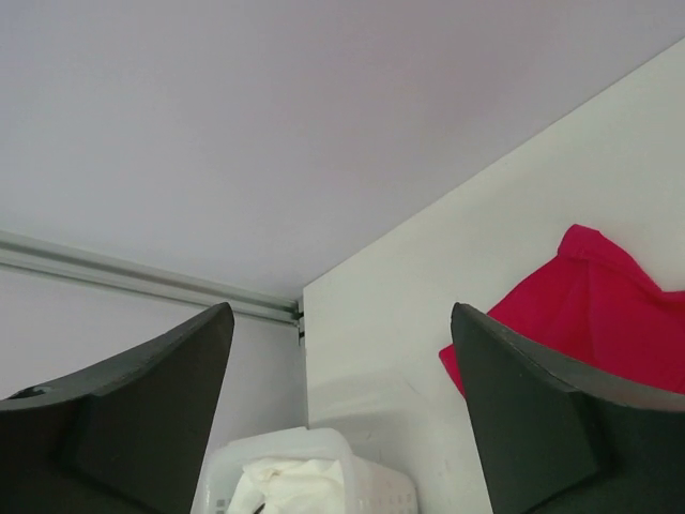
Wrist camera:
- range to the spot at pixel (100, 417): 7 cm.
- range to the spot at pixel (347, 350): 49 cm.
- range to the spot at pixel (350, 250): 52 cm.
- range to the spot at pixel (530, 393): 9 cm.
